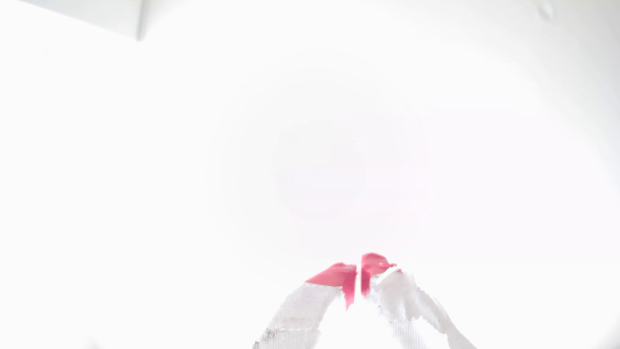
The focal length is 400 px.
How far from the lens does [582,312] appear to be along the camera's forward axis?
0.903ft

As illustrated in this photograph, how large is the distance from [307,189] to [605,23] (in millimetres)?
289

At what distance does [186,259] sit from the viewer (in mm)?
297

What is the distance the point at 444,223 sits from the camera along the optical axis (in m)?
0.270

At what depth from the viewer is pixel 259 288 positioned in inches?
11.69

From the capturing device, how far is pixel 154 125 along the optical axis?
0.269 metres

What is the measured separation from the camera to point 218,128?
0.266 metres

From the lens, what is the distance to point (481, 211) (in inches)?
10.47

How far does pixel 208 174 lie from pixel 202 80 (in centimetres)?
6.8

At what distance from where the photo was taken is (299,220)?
0.910 ft

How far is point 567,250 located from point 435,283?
0.119 m

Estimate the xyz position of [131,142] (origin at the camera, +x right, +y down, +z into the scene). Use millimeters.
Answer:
(-150, -31, 274)

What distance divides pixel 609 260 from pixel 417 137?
8.62 inches

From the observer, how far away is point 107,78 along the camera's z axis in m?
0.240

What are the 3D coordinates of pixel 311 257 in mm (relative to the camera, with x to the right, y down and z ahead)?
(-10, 54, 284)

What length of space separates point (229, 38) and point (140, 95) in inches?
3.19

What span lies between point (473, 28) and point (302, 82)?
0.125m

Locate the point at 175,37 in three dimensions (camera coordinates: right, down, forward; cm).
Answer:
(-10.8, -10.6, 25.2)
